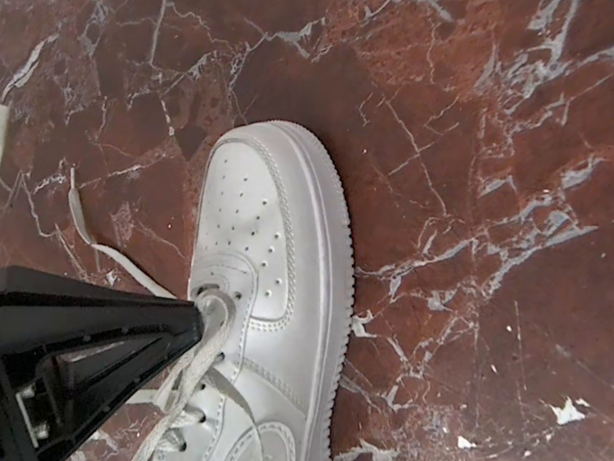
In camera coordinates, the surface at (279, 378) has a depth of 280 millimetres.
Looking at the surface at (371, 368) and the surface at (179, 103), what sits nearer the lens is the surface at (371, 368).
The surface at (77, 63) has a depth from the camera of 489 millimetres.
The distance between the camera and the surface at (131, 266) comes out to 440 millimetres.
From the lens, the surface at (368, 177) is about 311 millimetres away.
